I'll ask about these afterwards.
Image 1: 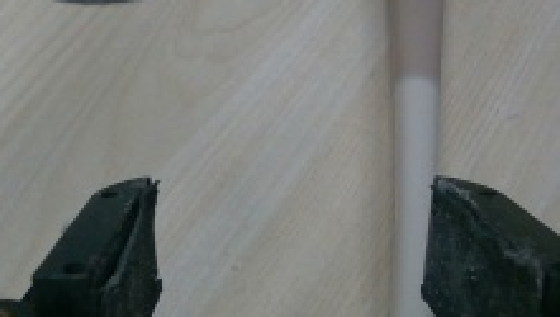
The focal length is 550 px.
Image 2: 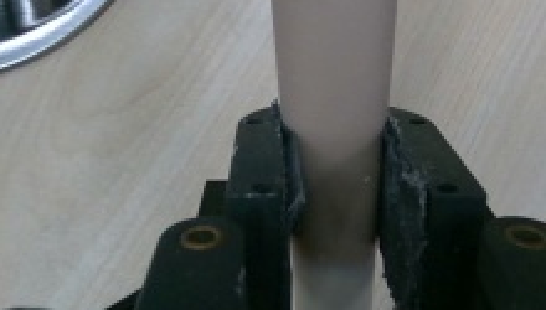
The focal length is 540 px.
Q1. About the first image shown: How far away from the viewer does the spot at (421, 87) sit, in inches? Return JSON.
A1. {"result_in": 8.7}

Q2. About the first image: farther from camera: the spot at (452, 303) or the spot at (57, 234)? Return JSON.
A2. {"result": "spot at (57, 234)"}

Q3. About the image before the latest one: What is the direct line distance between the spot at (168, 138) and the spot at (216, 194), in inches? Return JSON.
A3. {"result_in": 1.2}

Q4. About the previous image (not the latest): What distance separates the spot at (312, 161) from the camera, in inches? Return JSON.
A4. {"result_in": 8.4}

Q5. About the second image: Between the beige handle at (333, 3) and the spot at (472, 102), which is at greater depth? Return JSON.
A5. {"result": "spot at (472, 102)"}

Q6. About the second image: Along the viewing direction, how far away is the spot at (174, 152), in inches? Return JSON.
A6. {"result_in": 7.2}

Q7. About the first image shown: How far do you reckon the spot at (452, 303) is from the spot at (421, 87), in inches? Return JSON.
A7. {"result_in": 5.5}

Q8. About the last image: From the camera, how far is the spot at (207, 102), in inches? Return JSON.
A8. {"result_in": 7.3}

